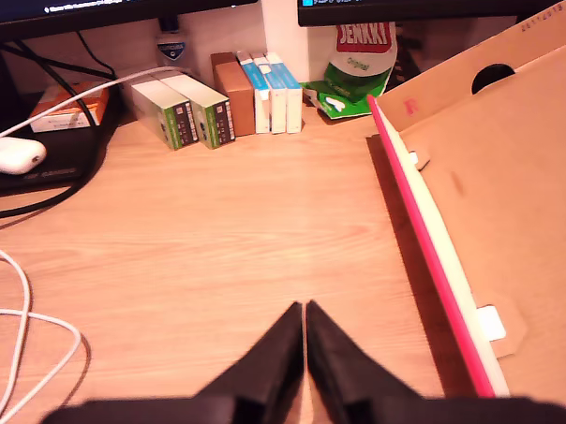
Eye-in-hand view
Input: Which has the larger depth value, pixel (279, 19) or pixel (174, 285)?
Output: pixel (279, 19)
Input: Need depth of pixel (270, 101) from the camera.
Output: around 480 millimetres
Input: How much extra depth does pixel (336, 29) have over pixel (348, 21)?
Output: around 105 millimetres
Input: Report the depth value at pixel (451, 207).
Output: around 318 millimetres
